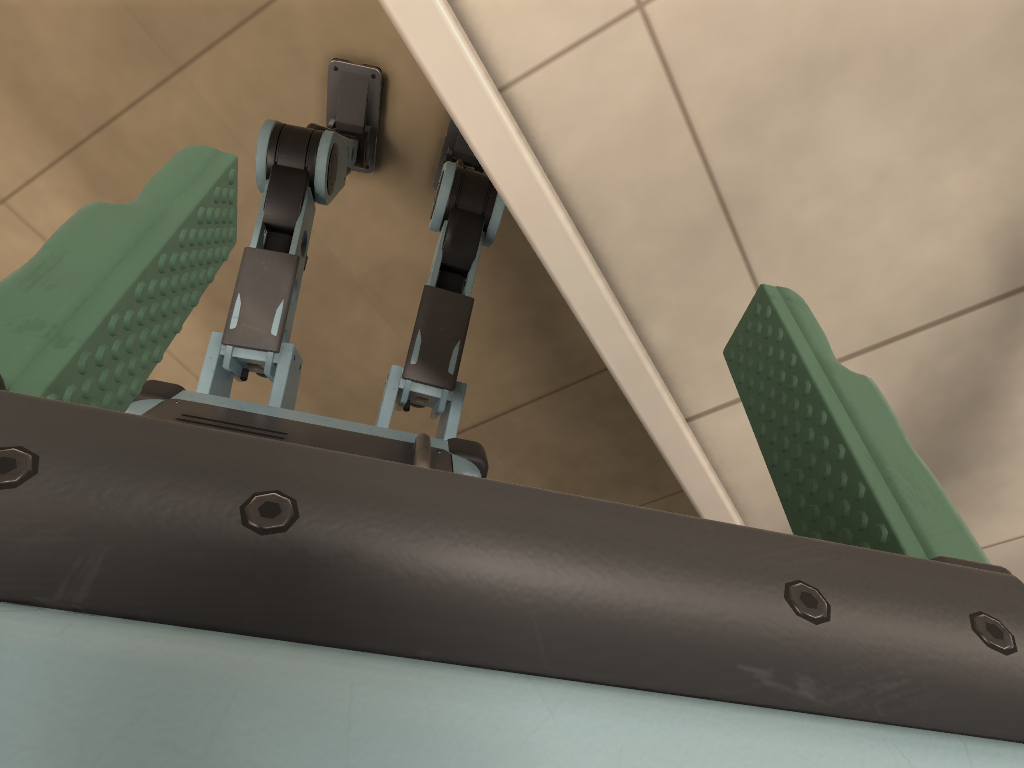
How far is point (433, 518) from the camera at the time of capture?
63mm

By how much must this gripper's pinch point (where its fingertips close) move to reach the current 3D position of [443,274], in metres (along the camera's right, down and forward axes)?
(-0.086, -0.114, 0.745)

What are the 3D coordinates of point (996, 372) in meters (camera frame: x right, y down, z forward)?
(0.375, -0.009, 0.540)

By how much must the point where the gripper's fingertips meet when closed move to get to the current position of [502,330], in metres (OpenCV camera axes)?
(-0.020, -0.097, 1.459)

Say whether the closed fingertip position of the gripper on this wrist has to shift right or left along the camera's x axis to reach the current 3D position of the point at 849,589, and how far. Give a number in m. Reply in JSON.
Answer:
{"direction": "right", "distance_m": 0.035}

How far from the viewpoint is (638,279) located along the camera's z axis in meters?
0.489

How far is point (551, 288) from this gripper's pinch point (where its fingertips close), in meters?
1.403

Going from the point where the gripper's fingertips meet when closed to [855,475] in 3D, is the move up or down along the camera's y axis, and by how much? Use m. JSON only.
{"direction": "down", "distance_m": 0.041}

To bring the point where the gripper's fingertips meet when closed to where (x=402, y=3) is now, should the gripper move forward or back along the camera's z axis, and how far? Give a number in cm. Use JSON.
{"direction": "forward", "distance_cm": 21.7}

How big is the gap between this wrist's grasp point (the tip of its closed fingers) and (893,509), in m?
0.087

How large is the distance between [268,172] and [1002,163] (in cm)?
75.8

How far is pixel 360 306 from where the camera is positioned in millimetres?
1570

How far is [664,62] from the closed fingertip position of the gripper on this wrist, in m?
0.308

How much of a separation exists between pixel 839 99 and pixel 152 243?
420mm

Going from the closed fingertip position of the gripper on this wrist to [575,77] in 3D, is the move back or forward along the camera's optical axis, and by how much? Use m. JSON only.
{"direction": "forward", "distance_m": 0.254}

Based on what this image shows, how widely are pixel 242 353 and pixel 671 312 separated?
0.523m

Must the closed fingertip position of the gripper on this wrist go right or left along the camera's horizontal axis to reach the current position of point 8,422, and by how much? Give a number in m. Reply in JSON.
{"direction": "left", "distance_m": 0.041}

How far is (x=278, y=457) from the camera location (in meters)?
0.064

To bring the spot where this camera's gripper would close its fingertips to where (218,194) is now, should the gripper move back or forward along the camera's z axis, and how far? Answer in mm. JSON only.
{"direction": "back", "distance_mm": 25}

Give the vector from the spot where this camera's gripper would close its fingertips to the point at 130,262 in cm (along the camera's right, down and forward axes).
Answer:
(-5.4, 0.9, -4.9)
